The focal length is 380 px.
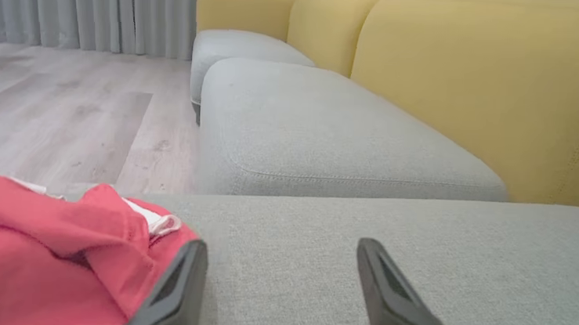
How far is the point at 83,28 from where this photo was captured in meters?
3.244

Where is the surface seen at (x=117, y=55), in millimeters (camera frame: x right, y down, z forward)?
(-1401, -861, 3214)

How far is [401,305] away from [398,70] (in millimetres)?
1291

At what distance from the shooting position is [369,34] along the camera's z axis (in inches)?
60.92

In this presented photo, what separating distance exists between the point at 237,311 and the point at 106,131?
1.552 meters

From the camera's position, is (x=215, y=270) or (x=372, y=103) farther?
(x=372, y=103)

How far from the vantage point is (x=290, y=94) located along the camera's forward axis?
3.173ft

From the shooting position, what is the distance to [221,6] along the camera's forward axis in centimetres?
268.5

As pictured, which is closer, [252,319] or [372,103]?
[252,319]

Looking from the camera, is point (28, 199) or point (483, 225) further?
point (483, 225)

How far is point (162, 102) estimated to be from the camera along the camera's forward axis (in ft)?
6.871

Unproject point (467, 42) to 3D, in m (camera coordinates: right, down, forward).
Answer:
(0.432, -0.288, 0.985)

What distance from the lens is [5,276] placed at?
159mm

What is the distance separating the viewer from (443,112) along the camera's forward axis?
3.360ft

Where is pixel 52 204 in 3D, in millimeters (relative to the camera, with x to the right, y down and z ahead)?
(-126, 22, 199)

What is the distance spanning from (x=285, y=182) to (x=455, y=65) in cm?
64.6

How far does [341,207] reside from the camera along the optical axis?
0.438 m

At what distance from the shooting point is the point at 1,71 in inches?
90.19

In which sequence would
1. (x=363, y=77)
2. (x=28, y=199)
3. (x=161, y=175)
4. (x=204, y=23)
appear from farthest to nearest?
1. (x=204, y=23)
2. (x=363, y=77)
3. (x=161, y=175)
4. (x=28, y=199)

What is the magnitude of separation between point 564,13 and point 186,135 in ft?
4.403

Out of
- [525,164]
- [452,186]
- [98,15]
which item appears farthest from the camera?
[98,15]

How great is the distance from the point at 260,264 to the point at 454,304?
0.498 ft

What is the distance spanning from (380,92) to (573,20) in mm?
680
